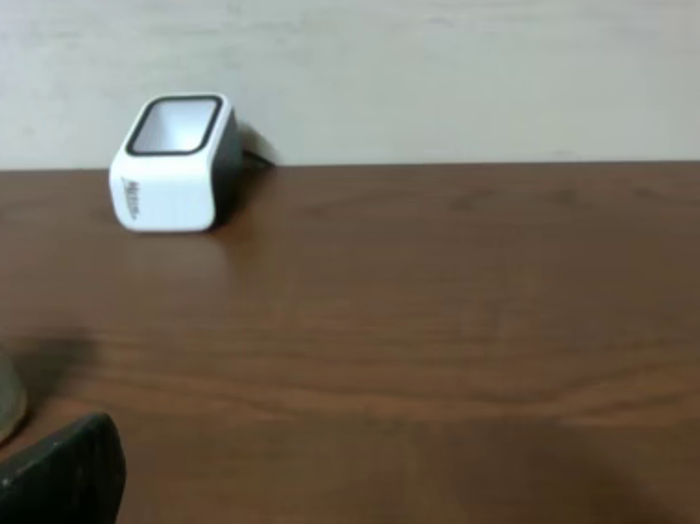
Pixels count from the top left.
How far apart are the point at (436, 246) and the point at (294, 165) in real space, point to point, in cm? 22.6
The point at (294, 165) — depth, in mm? 633
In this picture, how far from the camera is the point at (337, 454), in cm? 30.6
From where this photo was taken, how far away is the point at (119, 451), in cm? 10.1
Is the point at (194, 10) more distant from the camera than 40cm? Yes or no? Yes.
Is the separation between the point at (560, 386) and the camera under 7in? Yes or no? No.
